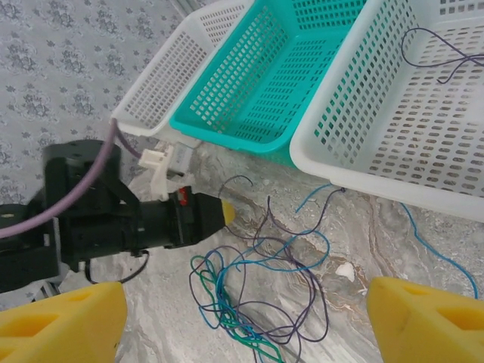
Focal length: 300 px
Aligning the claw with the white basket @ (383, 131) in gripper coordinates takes 0.178 meters to the right and 0.029 meters down.
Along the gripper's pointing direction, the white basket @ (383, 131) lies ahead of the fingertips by 0.293 meters.
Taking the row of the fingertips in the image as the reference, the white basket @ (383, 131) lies above it.
